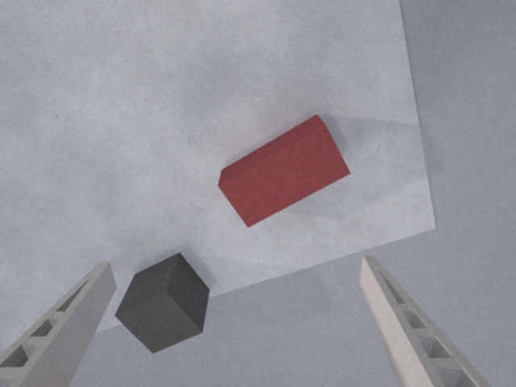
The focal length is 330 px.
the block at pixel (283, 172) L/R of the jaws ... right
pixel (463, 192) L/R of the jaws ... right
the cube at pixel (164, 304) L/R of the jaws ... left
